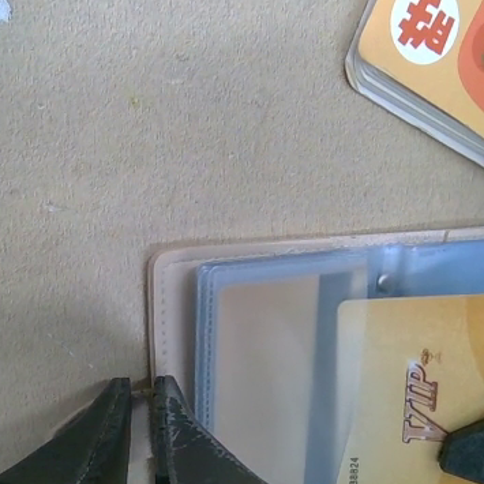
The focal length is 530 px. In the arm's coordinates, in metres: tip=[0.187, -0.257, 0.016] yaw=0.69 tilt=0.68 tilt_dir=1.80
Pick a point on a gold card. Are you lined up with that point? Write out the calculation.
Gold card: at (427, 363)
Where the gripper would land if lowered vertically: (136, 380)
Error right in the image ~ 0.089 m
Error up in the image ~ 0.001 m
Image right, in the arm's axes = (cos(yaw), sin(yaw)) = (cos(0.69), sin(0.69)) = (0.771, 0.637)
Image up, in the arm's axes = (-sin(yaw), cos(yaw)) = (-0.637, 0.771)
Move = error right * image right + error up * image up = 0.089 * (0.771, 0.637) + 0.001 * (-0.637, 0.771) = (0.068, 0.057) m
New position = tip + move = (0.187, -0.257) + (0.068, 0.057) = (0.255, -0.200) m
Length of the move = sqrt(0.068**2 + 0.057**2) = 0.089 m
Lined up (within 0.02 m)? 0.089 >= 0.02, so no
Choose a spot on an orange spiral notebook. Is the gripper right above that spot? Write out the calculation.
Orange spiral notebook: at (481, 55)
Where the gripper would land if lowered vertically: (136, 380)
Error right in the image ~ 0.102 m
Error up in the image ~ 0.092 m
Image right, in the arm's axes = (cos(yaw), sin(yaw)) = (cos(0.69), sin(0.69)) = (0.771, 0.637)
Image up, in the arm's axes = (-sin(yaw), cos(yaw)) = (-0.637, 0.771)
Move = error right * image right + error up * image up = 0.102 * (0.771, 0.637) + 0.092 * (-0.637, 0.771) = (0.020, 0.136) m
New position = tip + move = (0.187, -0.257) + (0.020, 0.136) = (0.207, -0.121) m
Length of the move = sqrt(0.020**2 + 0.136**2) = 0.137 m
Lined up (within 0.02 m)? 0.137 >= 0.02, so no
